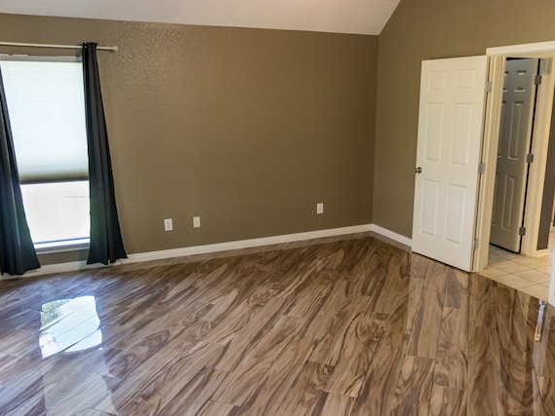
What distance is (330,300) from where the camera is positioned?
373 cm

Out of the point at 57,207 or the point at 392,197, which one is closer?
the point at 57,207

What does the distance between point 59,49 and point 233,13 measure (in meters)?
1.56

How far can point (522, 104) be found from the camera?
453 cm

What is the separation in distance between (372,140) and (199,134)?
2.03 meters

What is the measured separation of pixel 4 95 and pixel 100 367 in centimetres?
241

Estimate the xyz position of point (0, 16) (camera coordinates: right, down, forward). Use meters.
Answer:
(-2.21, -1.54, 3.80)

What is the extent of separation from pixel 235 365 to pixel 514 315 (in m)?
2.09

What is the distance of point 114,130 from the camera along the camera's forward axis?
14.2 feet

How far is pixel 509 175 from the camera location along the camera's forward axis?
4757mm

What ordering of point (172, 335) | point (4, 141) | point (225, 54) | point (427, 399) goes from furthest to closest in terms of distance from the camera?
1. point (225, 54)
2. point (4, 141)
3. point (172, 335)
4. point (427, 399)

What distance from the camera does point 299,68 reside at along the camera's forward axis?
490cm

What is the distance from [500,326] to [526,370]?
0.55 m

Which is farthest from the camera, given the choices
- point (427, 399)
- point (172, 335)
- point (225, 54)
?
point (225, 54)

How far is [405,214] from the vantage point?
5.11m

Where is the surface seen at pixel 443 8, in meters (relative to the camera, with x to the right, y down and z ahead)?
(1.53, -1.84, 4.28)

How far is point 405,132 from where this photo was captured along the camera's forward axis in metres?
4.95

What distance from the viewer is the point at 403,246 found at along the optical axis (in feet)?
16.6

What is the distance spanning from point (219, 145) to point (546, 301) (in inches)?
126

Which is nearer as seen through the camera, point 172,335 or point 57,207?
point 172,335

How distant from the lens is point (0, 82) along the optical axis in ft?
12.5

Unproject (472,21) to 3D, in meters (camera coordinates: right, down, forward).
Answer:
(1.68, -1.61, 4.00)

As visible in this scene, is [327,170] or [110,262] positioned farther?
[327,170]
